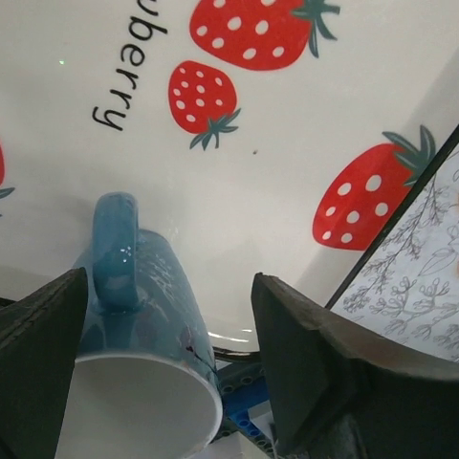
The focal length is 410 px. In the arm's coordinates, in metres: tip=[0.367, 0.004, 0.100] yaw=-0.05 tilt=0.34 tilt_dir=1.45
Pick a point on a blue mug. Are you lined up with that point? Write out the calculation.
Blue mug: at (151, 316)
Where the gripper would land: (167, 188)
Error right in the image ~ -0.007 m
Error up in the image ~ -0.014 m
Image right, in the arm's axes = (cos(yaw), sin(yaw)) = (cos(-0.05), sin(-0.05)) = (0.999, -0.050)
Image up, in the arm's axes = (-sin(yaw), cos(yaw)) = (0.050, 0.999)
Move = error right * image right + error up * image up = -0.007 * (0.999, -0.050) + (-0.014) * (0.050, 0.999) = (-0.008, -0.014) m
New position = tip + move = (0.367, 0.004) + (-0.008, -0.014) = (0.359, -0.010) m
Length of the move = sqrt((-0.008)**2 + (-0.014)**2) = 0.016 m
Lined up (within 0.02 m)? 0.016 < 0.02, so yes
